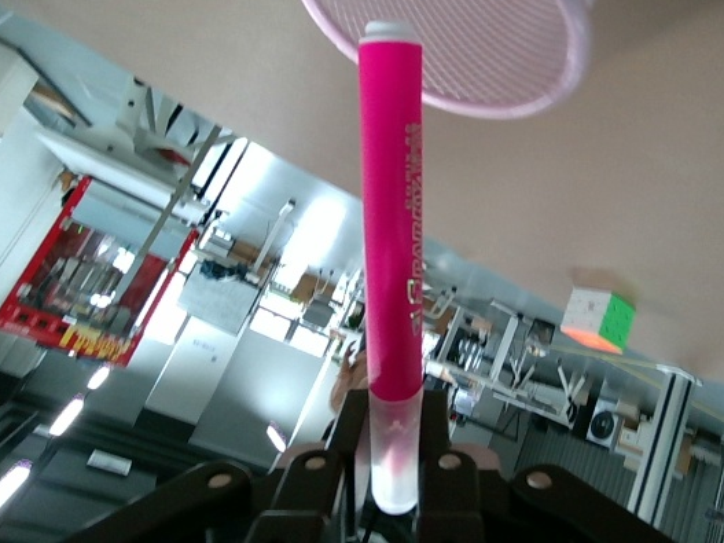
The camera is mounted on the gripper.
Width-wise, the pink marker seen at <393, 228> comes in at 14 millimeters.
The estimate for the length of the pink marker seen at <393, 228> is 123 millimeters.
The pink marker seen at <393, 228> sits 124 millimeters from the camera.
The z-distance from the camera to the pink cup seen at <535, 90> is 175 millimeters.
